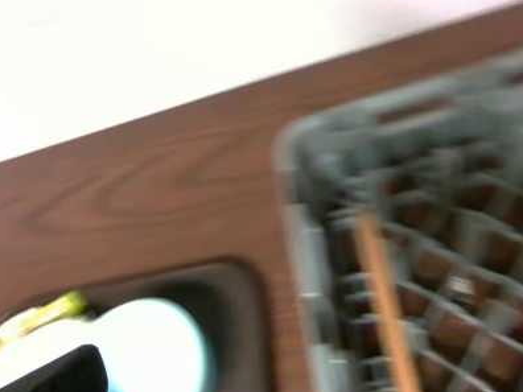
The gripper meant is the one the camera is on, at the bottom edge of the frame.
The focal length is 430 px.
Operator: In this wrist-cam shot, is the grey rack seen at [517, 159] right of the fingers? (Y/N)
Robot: Y
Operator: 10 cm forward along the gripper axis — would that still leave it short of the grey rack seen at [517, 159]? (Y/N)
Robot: Y
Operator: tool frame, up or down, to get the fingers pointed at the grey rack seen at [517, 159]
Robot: down
